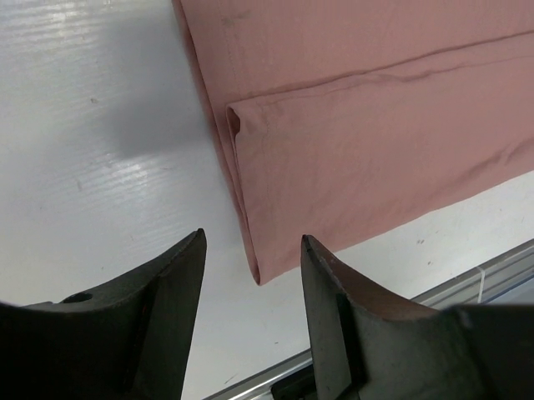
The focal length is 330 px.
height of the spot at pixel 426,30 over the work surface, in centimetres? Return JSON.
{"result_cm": 0.0}
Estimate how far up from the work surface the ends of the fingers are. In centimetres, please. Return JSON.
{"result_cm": 9.2}
